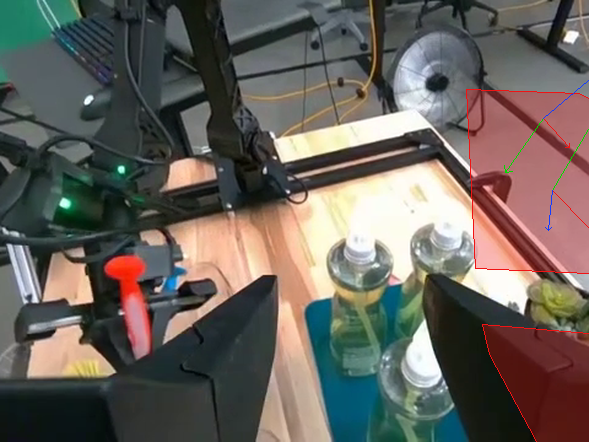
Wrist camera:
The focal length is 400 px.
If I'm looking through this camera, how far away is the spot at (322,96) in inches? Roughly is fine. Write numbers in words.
one hundred six inches
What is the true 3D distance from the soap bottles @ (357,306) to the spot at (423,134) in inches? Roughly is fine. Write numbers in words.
twenty-one inches
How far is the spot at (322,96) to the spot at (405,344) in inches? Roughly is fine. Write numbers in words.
one hundred two inches
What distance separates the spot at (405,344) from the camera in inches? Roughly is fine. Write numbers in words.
twelve inches
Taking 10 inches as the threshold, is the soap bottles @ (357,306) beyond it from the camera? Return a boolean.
true
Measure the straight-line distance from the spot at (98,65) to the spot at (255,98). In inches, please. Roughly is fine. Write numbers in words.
seventy-two inches
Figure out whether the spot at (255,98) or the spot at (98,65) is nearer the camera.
the spot at (98,65)
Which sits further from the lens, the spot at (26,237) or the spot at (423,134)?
the spot at (423,134)
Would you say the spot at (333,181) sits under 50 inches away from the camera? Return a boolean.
true
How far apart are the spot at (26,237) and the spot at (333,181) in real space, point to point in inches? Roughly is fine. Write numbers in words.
twenty inches
